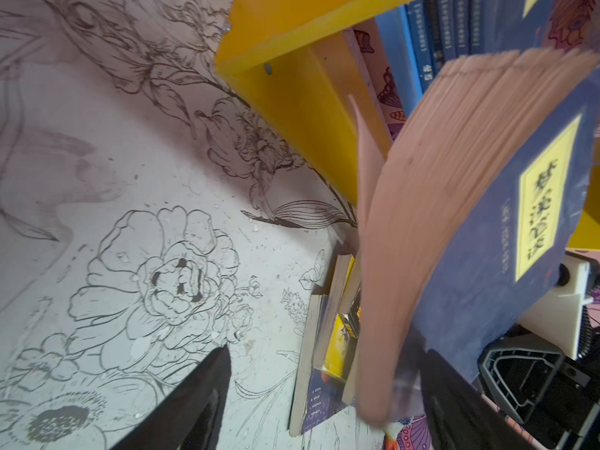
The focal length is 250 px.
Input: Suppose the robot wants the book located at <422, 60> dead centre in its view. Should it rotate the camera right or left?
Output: right
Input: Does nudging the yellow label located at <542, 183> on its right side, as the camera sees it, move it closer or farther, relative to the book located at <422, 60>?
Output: closer
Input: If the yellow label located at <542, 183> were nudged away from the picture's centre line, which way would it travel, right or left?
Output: right
